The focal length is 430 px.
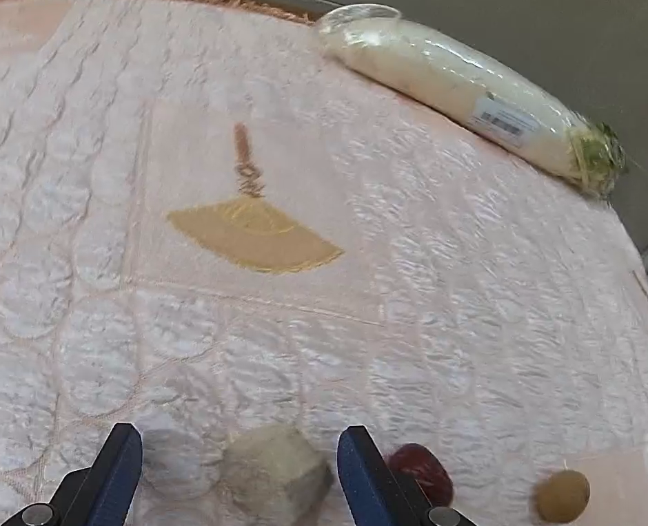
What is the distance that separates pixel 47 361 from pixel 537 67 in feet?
2.65

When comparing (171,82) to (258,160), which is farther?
(171,82)

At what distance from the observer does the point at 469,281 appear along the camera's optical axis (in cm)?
21.7

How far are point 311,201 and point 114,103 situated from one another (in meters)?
0.12

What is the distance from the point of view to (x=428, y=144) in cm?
30.0

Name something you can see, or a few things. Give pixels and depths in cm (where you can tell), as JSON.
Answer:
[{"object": "pale cut fruit chunk", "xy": [275, 480], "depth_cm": 9.8}, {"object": "brown round fruit", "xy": [564, 494], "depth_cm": 13.8}, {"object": "dark red date", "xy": [423, 470]}]

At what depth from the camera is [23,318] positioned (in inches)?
4.61

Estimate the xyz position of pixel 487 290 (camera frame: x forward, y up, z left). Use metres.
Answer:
(0.219, -0.012, -0.089)

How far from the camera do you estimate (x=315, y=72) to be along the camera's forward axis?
314mm

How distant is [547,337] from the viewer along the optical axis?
0.718ft

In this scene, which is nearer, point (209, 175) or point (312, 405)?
point (312, 405)

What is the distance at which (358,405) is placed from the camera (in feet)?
0.48

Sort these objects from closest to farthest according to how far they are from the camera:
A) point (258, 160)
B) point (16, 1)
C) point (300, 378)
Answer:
point (300, 378)
point (258, 160)
point (16, 1)

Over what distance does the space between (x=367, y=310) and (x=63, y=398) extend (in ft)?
0.40

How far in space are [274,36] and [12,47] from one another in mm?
218

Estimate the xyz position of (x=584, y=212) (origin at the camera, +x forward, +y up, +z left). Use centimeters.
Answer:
(36.1, 6.0, -26.0)

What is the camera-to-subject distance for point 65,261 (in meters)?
0.14

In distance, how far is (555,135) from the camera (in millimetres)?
326
